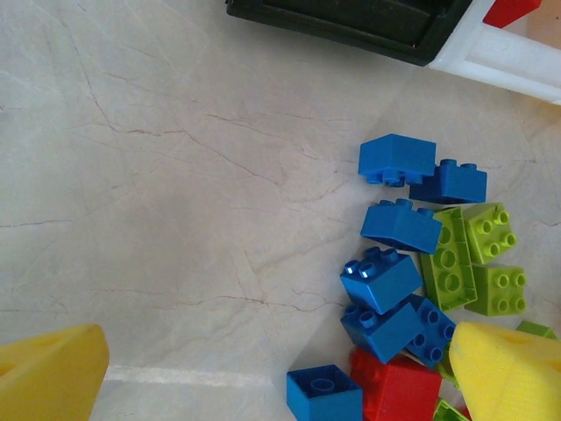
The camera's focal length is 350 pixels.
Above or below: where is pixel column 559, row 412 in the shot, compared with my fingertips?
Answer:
In the shot, pixel column 559, row 412 is below the fingertips.
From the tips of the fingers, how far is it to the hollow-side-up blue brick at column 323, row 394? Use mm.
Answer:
That's about 110 millimeters.
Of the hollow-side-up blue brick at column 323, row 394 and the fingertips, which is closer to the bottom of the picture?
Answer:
The hollow-side-up blue brick at column 323, row 394 is closer to the bottom edge than the fingertips.
